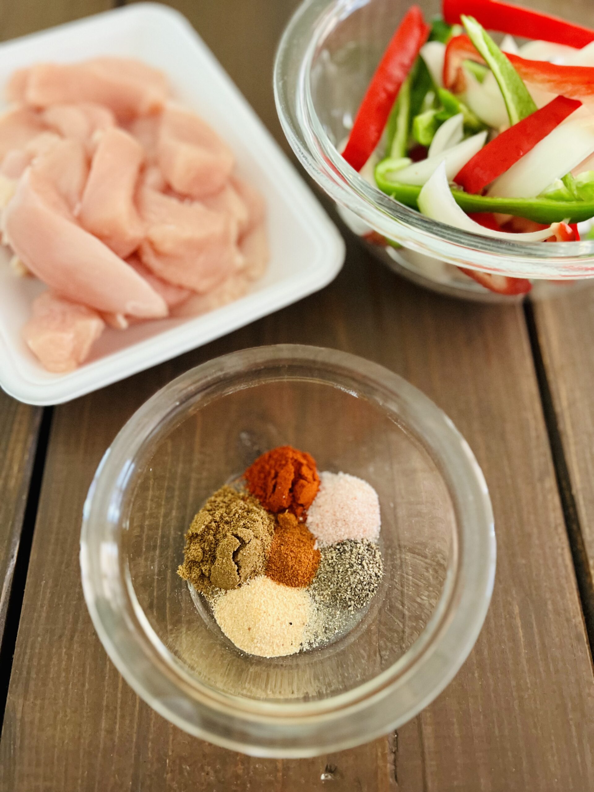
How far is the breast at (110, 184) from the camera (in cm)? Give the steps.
Endpoints: (117, 127), (117, 255)
True size ~ 5.6 cm
Apparent size = 255 - 127 = 128 px
Focal length ~ 590 px
Distance from the camera = focal length * true size / apparent size = 590 * 5.6 / 128 = 25.8 cm
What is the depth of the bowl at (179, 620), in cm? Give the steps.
Endpoints: (79, 550), (497, 550)
True size ~ 14.1 cm
Apparent size = 497 - 79 = 418 px
Distance from the camera = focal length * true size / apparent size = 590 * 14.1 / 418 = 19.9 cm
